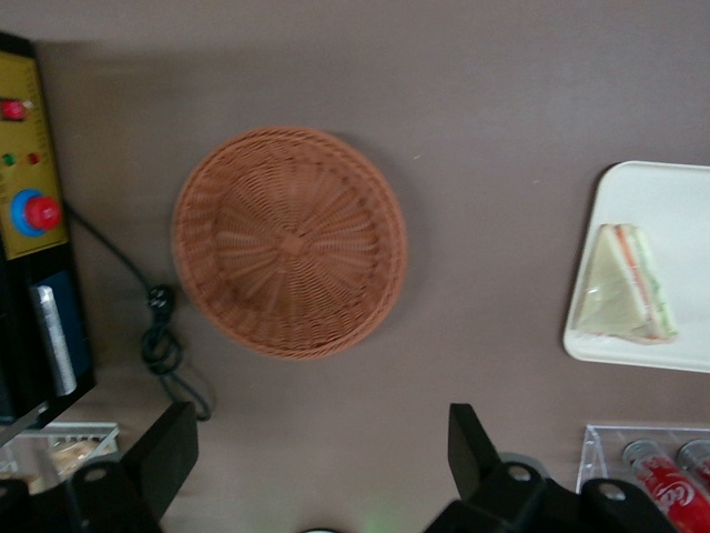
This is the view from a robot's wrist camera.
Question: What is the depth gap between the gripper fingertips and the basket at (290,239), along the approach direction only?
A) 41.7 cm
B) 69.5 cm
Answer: A) 41.7 cm

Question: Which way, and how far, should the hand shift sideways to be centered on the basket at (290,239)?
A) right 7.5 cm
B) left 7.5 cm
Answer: B) left 7.5 cm

